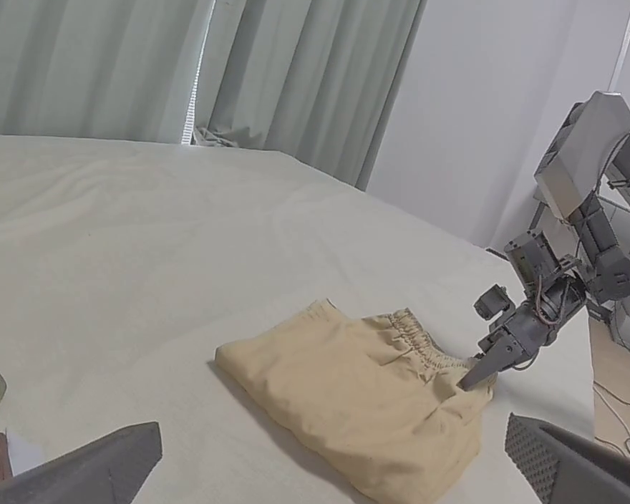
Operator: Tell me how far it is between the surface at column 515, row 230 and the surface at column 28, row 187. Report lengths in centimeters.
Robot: 260.8 cm
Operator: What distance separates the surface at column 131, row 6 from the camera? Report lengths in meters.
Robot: I'd say 0.973 m.
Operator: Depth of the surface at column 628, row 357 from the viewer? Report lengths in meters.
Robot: Somewhere near 1.763 m.
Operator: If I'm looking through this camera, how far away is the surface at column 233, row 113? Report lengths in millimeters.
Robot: Looks like 1478 mm.
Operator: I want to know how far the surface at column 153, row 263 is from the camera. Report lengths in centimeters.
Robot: Approximately 51.8 cm.
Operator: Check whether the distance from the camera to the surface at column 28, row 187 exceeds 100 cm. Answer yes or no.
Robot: No.
